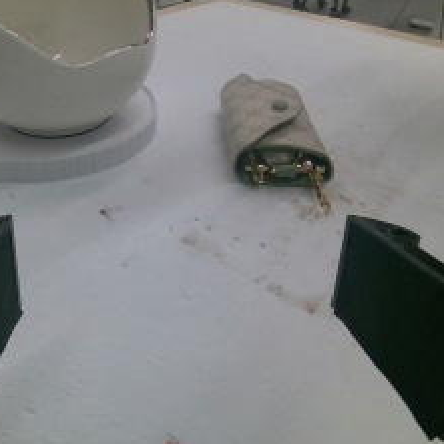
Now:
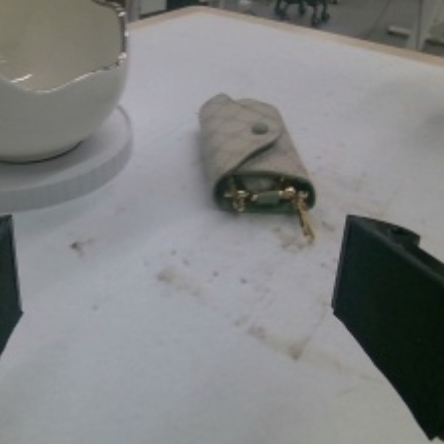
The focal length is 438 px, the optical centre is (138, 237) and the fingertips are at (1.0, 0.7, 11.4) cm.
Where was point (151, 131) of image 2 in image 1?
[174, 112]
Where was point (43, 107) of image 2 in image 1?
[75, 81]
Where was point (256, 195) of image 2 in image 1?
[275, 169]
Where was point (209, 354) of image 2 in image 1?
[231, 307]
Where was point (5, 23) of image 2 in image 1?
[37, 4]
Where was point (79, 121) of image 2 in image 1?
[107, 96]
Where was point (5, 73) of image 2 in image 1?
[40, 49]
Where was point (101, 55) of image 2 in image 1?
[129, 35]
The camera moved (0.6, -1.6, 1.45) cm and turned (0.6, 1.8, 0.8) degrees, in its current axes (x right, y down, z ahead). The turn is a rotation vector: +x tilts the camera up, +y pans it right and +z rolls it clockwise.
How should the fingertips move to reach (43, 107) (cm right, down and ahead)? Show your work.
In image 1: (75, 81)
Lens distortion: small
Corrected for the turn = (75, 81) rotated by (-0.6, -1.8, -0.8) degrees = (59, 86)
Disparity in y = 86 - 107 = -21 px
Pixels from centre = 86 - 237 = -151 px
Depth = (focal length * move down - pixels from centre * move ahead) / disparity = (438 * (-1.6) - (-151) * 1.45) / (-21) = (-700.8 - (-218.95)) / (-21) = -481.85 / (-21) = 22.9 cm
Right of the camera = (x - centre x) * depth / focal length = (43 - 138) * 22.9 / 438 = -5.0 cm
Down from the camera = (y - centre y) * depth / focal length = (107 - 237) * 22.9 / 438 = -6.8 cm
From the fingertips = (right, down, depth) - fingertips = (-5.0, -6.8, 22.9) - (1.0, 0.7, 11.4) = (-6.0, -7.5, 11.5) cm
Between the fingers? no
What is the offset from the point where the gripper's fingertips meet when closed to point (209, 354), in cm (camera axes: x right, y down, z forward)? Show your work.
In image 1: (231, 307)
Lens distortion: small
Corrected for the turn = (231, 307) rotated by (-0.6, -1.8, -0.8) degrees = (218, 310)
Disparity in y = 310 - 354 = -44 px
Pixels from centre = 310 - 237 = 73 px
Depth = (focal length * move down - pixels from centre * move ahead) / disparity = (438 * (-1.6) - 73 * 1.45) / (-44) = (-700.8 - 105.85) / (-44) = -806.65 / (-44) = 18.3 cm
Right of the camera = (x - centre x) * depth / focal length = (209 - 138) * 18.3 / 438 = 3.0 cm
Down from the camera = (y - centre y) * depth / focal length = (354 - 237) * 18.3 / 438 = 4.9 cm
From the fingertips = (right, down, depth) - fingertips = (3.0, 4.9, 18.3) - (1.0, 0.7, 11.4) = (2.0, 4.2, 6.9) cm
Between the fingers? no
